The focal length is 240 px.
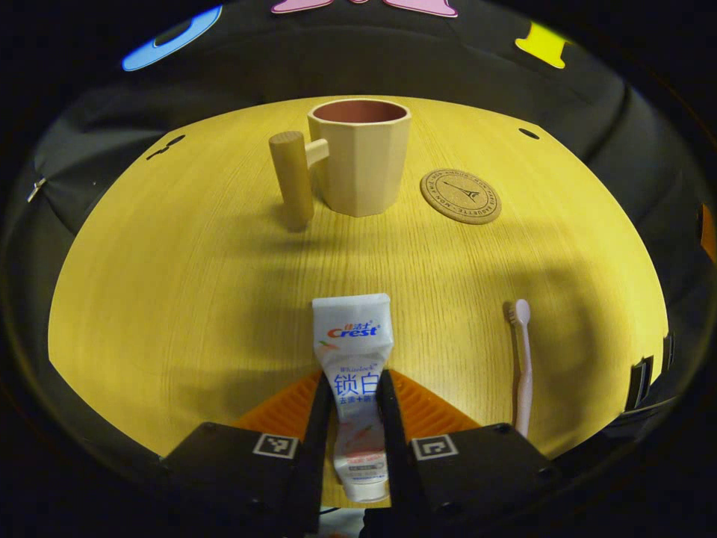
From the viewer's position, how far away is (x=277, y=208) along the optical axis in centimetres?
21.8

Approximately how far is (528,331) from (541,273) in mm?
71

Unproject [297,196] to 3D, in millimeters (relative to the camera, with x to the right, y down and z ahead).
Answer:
(-43, -59, 160)

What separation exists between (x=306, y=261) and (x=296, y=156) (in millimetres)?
93

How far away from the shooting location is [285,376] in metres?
0.141

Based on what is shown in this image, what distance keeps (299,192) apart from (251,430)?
0.159 metres

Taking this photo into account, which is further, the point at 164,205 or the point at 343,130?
the point at 164,205

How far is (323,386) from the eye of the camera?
11.6 cm

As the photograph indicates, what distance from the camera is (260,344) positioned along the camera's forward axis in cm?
15.2

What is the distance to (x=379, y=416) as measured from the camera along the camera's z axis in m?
0.105

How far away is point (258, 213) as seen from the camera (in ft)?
0.705

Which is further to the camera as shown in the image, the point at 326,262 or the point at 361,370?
the point at 326,262

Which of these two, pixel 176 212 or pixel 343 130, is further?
pixel 176 212

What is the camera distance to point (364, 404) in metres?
0.110

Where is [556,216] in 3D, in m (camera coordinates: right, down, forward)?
(0.255, -0.080, 0.224)

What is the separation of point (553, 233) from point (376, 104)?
0.802ft

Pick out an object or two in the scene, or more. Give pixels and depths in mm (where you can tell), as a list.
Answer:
- pale pink toothbrush [525, 387]: 125 mm
- wooden desktop [195, 299]: 168 mm
- round cork coaster [460, 196]: 227 mm
- beige cup [359, 161]: 152 mm
- dark cut-out [166, 146]
- white toothpaste tube [353, 350]: 129 mm

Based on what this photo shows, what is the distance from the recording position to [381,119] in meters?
0.167
